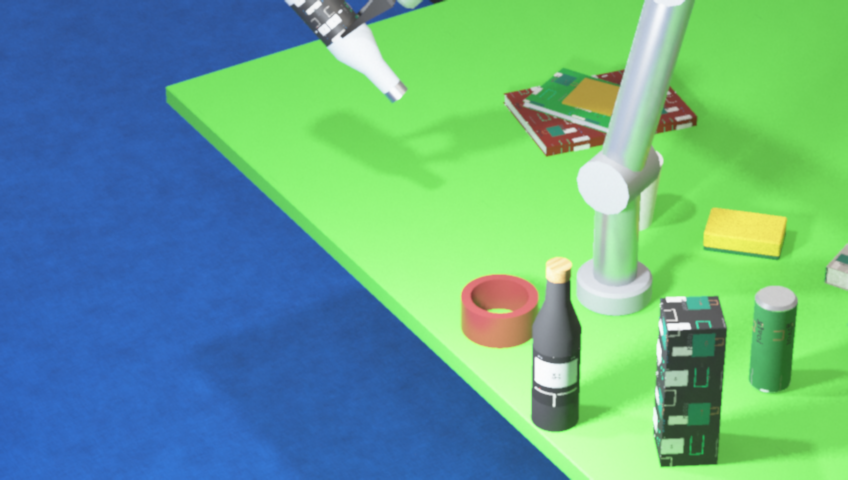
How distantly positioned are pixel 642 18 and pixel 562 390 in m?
0.465

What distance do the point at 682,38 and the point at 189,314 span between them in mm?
1898

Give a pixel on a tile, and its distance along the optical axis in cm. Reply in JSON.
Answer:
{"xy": [594, 97], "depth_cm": 384.4}

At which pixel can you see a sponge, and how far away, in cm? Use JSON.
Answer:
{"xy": [745, 234], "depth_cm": 353.9}

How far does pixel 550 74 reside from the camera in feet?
12.983

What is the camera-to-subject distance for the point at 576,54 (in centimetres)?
400.7

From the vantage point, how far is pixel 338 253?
11.746 ft

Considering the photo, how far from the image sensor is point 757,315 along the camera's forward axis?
3236 millimetres

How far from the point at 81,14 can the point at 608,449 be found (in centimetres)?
295.5

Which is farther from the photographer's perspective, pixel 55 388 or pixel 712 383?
pixel 55 388

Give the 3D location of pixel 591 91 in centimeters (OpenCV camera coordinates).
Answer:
(24.8, -21.9, 385.9)

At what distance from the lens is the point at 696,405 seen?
3.118m

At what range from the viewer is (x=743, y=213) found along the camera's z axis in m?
3.582

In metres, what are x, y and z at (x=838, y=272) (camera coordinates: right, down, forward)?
(0.552, 0.043, 3.474)

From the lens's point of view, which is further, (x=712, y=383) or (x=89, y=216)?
(x=89, y=216)

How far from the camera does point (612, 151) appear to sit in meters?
3.314

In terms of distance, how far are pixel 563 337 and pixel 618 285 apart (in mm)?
295

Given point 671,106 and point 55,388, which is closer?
point 671,106

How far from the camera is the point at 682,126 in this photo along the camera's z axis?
382.2cm
